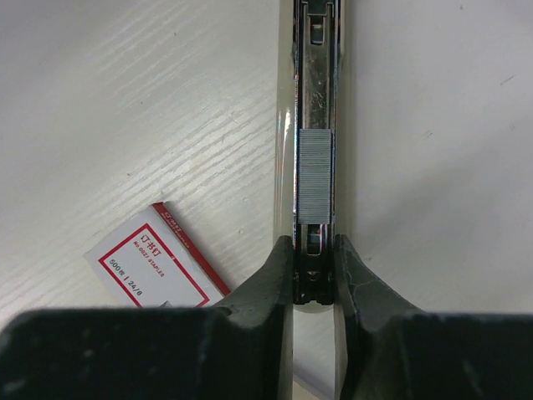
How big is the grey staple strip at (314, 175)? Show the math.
Physical span ≈ 3.5 cm
Edges: (313, 224), (315, 130)
Apparent span = √((315 - 313)² + (224 - 130)²) = 94 px
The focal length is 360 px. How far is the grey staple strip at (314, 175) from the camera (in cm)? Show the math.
Depth = focal length · physical span / apparent span = 360 · 3.5 / 94 = 13.4 cm
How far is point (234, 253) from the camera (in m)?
0.166
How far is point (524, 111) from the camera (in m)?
0.164
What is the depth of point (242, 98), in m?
0.162
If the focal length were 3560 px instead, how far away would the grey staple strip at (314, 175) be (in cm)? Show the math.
Depth = focal length · physical span / apparent span = 3560 · 3.5 / 94 = 132.6 cm
